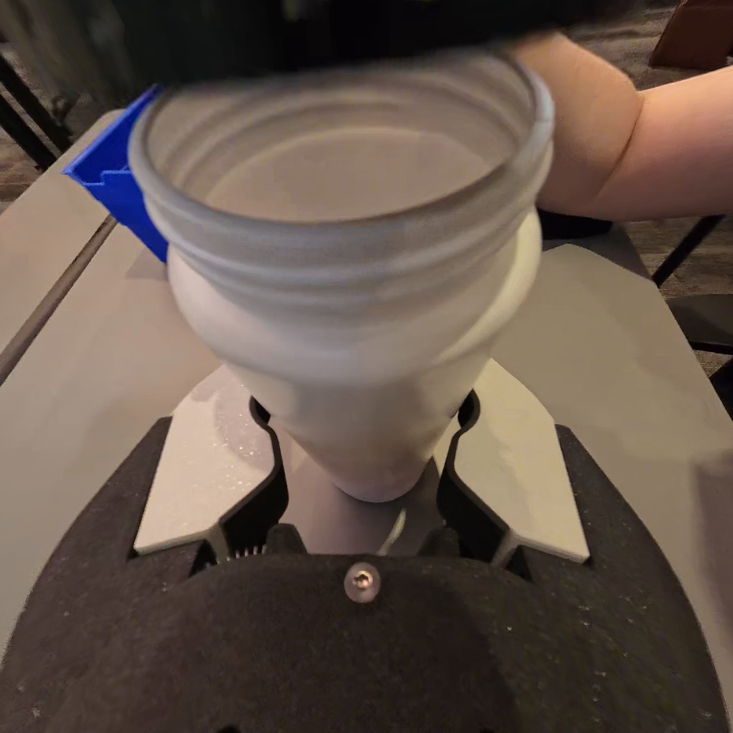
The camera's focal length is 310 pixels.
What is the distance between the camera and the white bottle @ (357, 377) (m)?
Roughly 0.054 meters.
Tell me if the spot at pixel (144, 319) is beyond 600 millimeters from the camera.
nope
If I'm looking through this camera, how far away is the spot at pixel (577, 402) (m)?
Somewhere near 0.229 meters.
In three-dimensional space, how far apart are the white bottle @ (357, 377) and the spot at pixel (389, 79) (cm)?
Approximately 6.3 centimeters.
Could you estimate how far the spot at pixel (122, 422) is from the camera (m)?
It's roughly 0.244 meters from the lens.
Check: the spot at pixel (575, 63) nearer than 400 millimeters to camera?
yep
